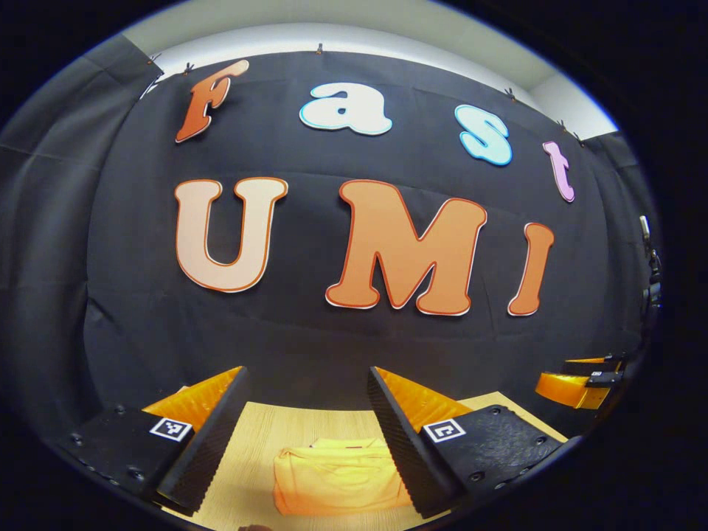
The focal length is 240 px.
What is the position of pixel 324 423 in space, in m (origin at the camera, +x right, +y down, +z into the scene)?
(-0.059, 0.512, 0.530)

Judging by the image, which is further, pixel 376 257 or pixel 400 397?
pixel 376 257

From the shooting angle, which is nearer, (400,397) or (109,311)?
(400,397)

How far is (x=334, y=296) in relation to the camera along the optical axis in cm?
51.4

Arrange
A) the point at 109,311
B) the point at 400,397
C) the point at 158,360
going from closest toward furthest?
the point at 400,397, the point at 109,311, the point at 158,360

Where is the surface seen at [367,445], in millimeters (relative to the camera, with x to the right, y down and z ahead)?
(68, 527, 448)

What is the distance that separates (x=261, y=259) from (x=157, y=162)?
492 millimetres

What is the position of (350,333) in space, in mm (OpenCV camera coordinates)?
(-4, 177, 523)

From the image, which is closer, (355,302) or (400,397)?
(400,397)

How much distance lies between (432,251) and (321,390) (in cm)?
48.2

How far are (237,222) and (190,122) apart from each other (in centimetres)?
44.2

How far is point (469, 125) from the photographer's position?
48.0 cm

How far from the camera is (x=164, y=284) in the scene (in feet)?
1.580

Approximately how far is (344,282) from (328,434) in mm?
479

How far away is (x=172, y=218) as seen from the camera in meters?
0.485

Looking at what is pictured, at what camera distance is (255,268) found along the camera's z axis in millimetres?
508

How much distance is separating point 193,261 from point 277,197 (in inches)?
11.11

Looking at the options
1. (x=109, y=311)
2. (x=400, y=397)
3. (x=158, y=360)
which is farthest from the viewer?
(x=158, y=360)

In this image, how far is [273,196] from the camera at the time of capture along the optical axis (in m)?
0.497

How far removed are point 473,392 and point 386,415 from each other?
2.302ft

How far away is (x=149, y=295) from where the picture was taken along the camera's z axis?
17.89 inches

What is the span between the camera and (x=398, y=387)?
0.383ft

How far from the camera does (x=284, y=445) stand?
40.4 cm
